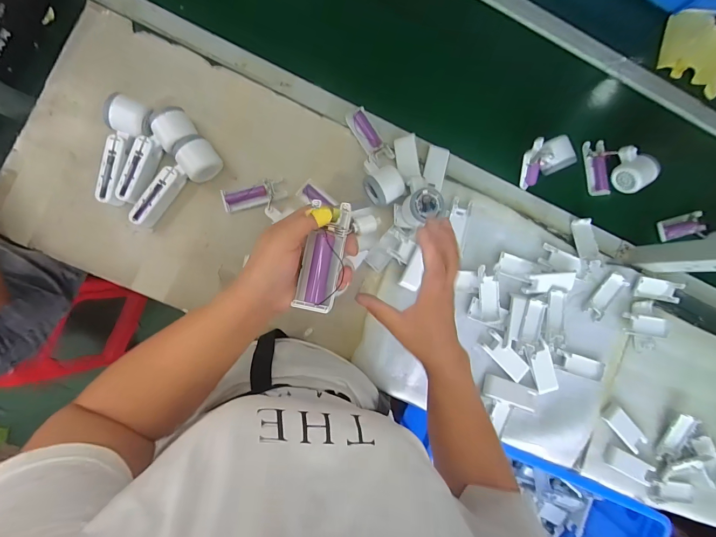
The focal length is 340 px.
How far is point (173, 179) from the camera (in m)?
0.52
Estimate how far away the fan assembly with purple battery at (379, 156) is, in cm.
58.5
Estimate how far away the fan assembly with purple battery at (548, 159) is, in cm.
60.2
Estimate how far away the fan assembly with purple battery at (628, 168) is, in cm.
64.7
